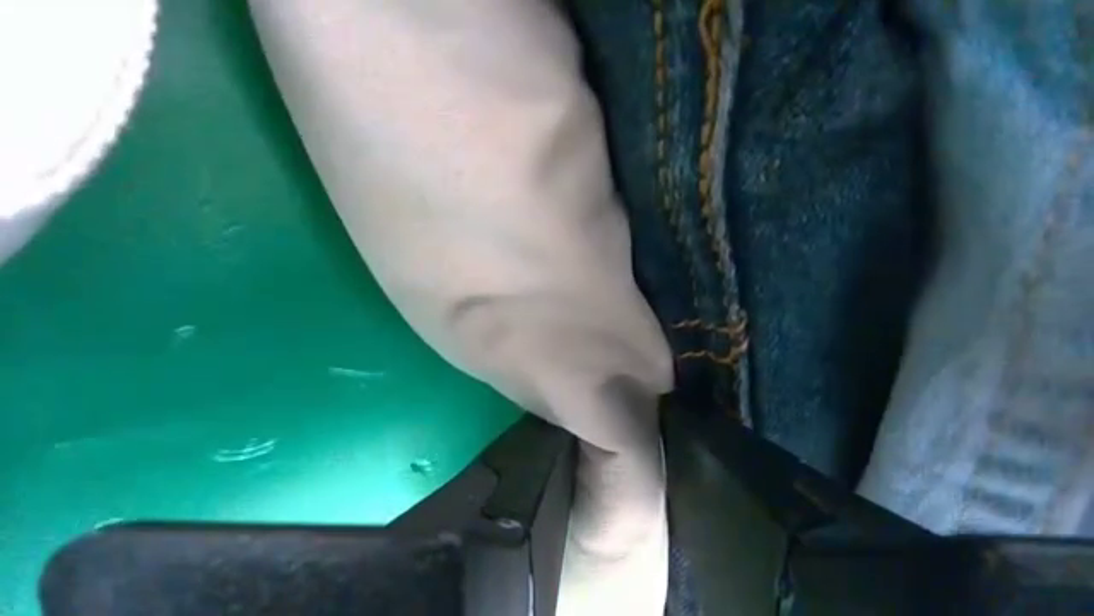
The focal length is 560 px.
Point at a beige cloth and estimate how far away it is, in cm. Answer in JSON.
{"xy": [441, 103], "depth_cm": 7.5}
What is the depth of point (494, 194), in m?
0.081
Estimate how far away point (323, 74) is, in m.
0.071
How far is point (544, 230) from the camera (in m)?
0.084
